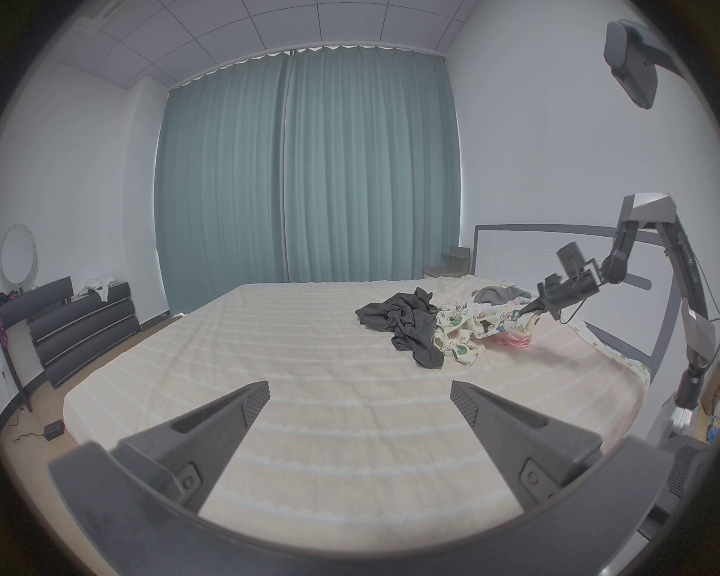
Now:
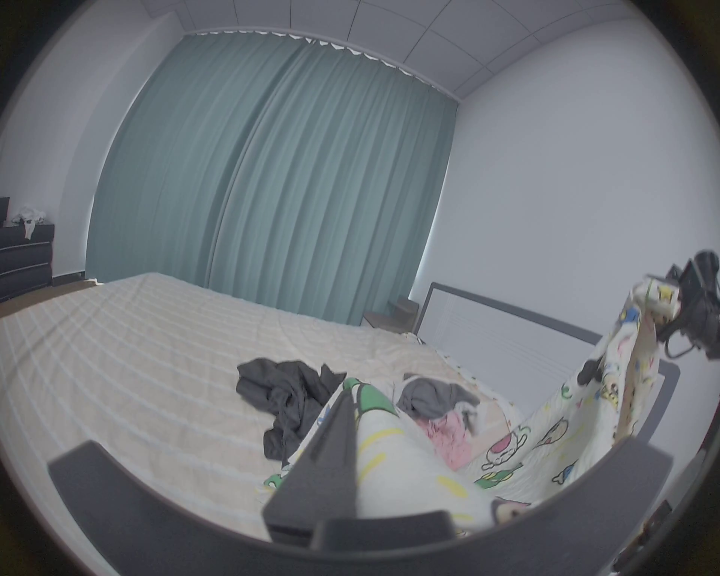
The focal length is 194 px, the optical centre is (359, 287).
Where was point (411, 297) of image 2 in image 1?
[460, 244]
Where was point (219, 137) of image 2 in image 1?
[254, 162]
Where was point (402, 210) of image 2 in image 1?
[430, 171]
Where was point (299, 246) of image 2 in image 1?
[355, 227]
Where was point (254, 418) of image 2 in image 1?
[380, 335]
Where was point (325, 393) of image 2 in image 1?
[423, 303]
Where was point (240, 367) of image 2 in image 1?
[357, 311]
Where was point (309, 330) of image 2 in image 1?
[387, 287]
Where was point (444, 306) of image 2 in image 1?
[491, 243]
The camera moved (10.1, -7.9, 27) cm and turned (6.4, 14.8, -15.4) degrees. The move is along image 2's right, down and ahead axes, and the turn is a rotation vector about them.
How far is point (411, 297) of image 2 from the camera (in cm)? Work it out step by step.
Match in image 1: (460, 244)
Lens distortion: too large to triangulate
Depth ≈ 171.5 cm
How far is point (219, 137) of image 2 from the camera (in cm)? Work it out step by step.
Match in image 1: (254, 162)
Lens distortion: too large to triangulate
Depth ≈ 107.5 cm
